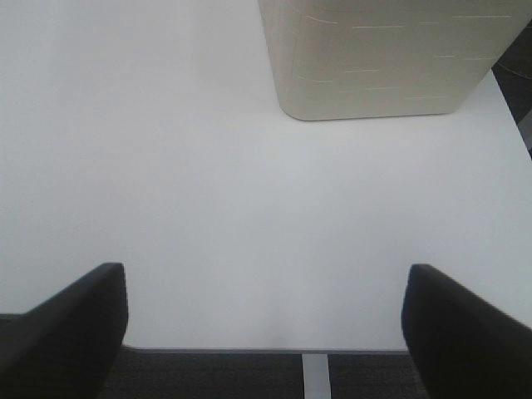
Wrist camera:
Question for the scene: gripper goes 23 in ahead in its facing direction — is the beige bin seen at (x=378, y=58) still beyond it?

Nope

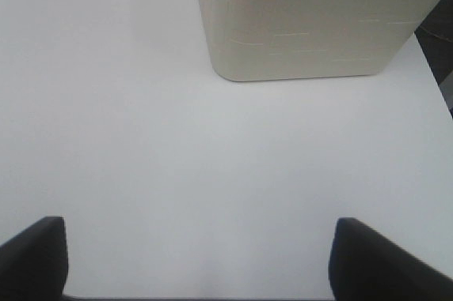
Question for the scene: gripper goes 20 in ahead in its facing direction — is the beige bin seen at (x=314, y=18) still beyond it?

Nope

